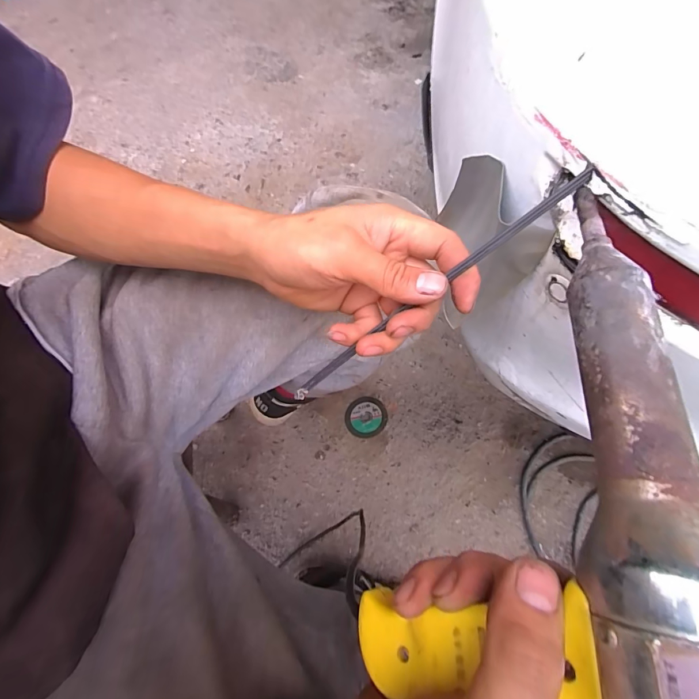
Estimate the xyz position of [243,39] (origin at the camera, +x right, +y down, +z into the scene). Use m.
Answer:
(-0.432, -1.261, 1.531)

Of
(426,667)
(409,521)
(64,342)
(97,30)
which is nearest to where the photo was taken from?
(426,667)

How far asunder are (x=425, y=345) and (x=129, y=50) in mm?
1758

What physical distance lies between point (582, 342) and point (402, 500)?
59.0 centimetres

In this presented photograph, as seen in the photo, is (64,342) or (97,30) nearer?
(64,342)

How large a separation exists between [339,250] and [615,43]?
0.161m

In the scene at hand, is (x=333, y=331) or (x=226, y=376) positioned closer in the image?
(x=333, y=331)

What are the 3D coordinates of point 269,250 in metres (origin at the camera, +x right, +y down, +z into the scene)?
(-0.047, -0.058, 0.222)

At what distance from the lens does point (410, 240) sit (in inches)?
8.89

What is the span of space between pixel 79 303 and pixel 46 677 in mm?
255

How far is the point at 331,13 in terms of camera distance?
5.228ft

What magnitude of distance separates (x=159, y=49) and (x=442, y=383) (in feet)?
5.851

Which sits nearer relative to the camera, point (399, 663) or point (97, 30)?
point (399, 663)

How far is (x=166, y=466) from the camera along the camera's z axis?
363mm

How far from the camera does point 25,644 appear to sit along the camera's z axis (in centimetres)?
21.8

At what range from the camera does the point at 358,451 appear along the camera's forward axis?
0.735 m

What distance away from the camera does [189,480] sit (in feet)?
1.284

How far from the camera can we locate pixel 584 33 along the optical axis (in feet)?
0.624

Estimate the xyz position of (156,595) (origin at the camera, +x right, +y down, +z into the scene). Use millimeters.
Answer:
(-136, 173, 265)

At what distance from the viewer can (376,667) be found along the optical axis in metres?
0.171

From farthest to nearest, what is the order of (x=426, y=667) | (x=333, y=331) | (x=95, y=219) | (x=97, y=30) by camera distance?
(x=97, y=30) → (x=95, y=219) → (x=333, y=331) → (x=426, y=667)

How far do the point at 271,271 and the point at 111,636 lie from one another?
0.258 m

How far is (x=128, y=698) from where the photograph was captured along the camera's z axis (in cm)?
21.5
